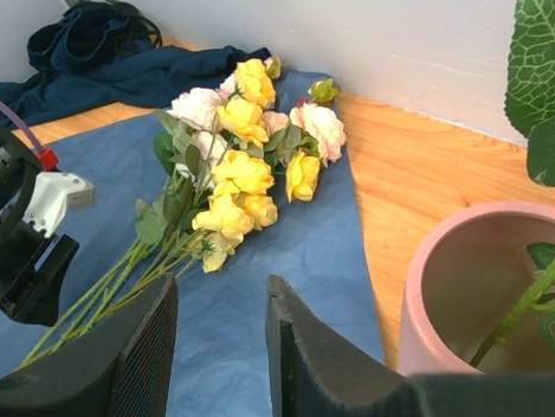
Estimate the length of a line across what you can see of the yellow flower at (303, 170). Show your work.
Actual span: about 5.4 cm
Edge pixels: (303, 152), (303, 200)
Span in pixels = 200 - 152 = 48 px
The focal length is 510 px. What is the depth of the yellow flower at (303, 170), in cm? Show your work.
Depth = focal length * actual span / span in pixels = 510 * 5.4 / 48 = 57.4 cm
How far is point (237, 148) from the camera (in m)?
0.588
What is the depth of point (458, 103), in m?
0.547
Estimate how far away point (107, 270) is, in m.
0.634
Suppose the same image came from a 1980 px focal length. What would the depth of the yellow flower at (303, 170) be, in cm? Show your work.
Depth = focal length * actual span / span in pixels = 1980 * 5.4 / 48 = 222.8 cm
